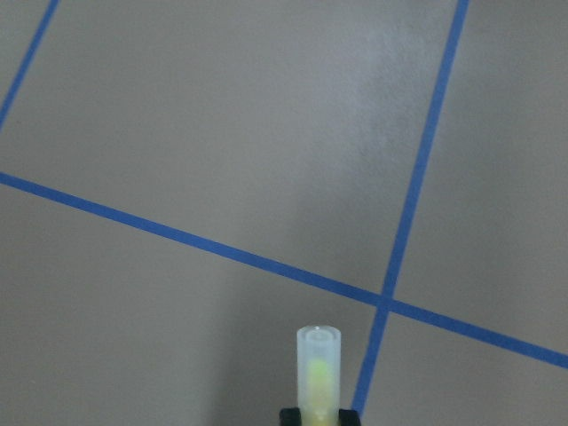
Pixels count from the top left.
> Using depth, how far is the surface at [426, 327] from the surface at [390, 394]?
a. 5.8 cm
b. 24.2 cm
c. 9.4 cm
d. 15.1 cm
a
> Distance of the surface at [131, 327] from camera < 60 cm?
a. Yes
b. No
a
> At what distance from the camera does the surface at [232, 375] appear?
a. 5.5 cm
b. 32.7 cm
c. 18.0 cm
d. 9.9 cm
b
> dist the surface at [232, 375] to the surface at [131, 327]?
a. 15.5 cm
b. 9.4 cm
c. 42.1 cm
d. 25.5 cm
b
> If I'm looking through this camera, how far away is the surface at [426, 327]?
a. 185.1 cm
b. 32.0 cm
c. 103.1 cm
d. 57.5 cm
b
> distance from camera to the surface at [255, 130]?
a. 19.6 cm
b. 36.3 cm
b
